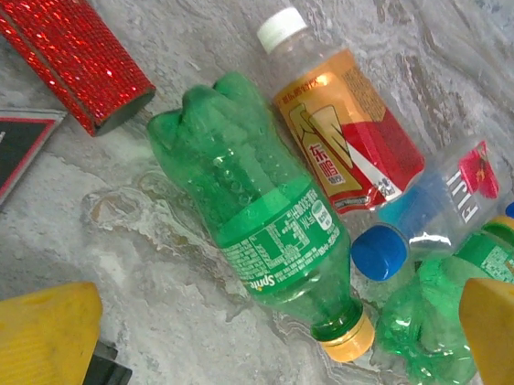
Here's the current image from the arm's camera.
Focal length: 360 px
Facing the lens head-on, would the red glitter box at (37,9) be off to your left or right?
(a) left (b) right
b
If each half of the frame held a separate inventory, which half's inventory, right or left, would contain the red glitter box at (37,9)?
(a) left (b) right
a
